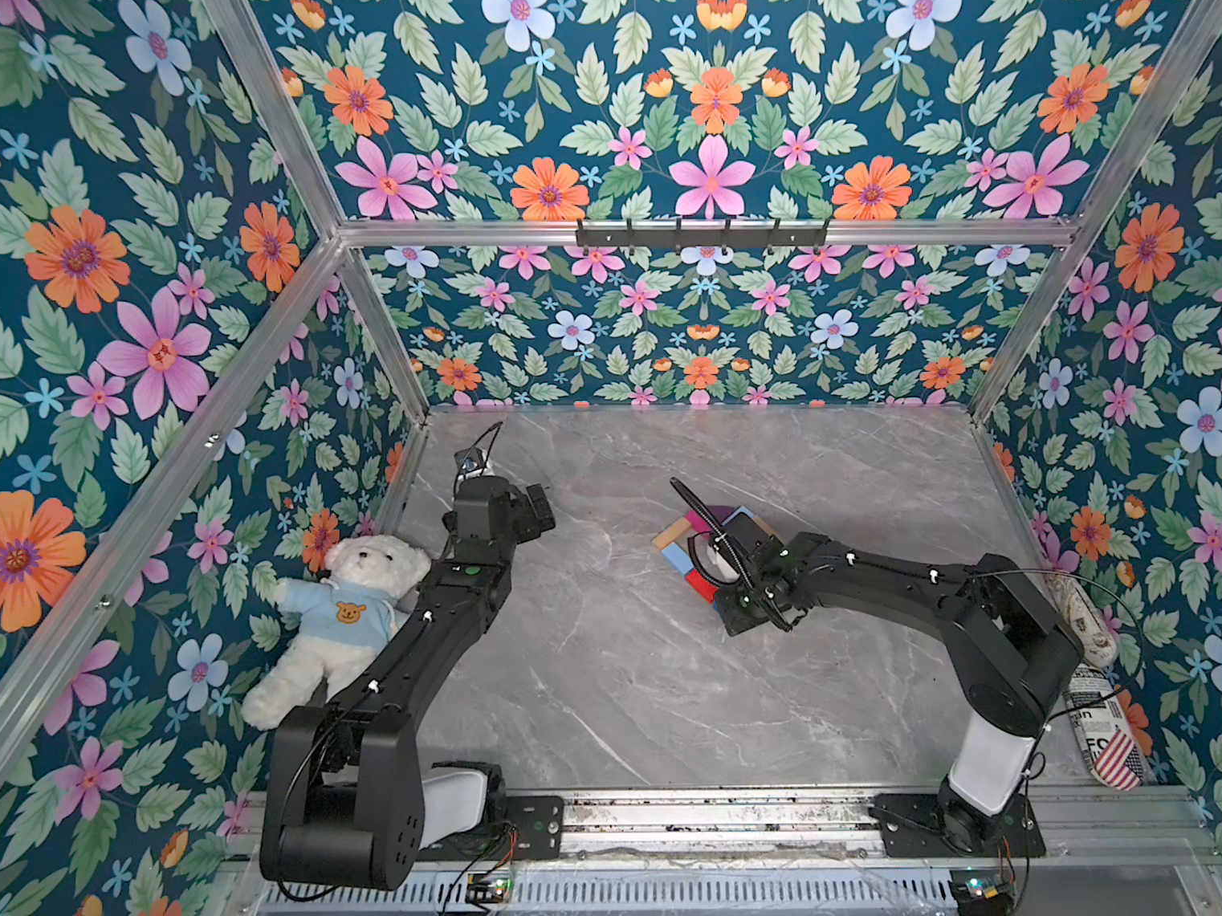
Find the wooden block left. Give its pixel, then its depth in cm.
(661, 543), 100.7 cm
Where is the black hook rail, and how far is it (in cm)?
(598, 231), 93.9 cm
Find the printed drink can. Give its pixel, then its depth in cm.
(1109, 734), 79.6 cm
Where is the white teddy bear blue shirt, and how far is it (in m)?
(341, 615), 0.849 m
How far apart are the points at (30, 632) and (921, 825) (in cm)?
94.7
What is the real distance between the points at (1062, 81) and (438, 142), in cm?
87.1
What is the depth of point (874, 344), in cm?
115.4
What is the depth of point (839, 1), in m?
0.723
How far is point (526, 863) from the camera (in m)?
0.724
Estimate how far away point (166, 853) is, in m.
0.660
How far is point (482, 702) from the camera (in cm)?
85.9
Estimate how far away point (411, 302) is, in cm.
107.0
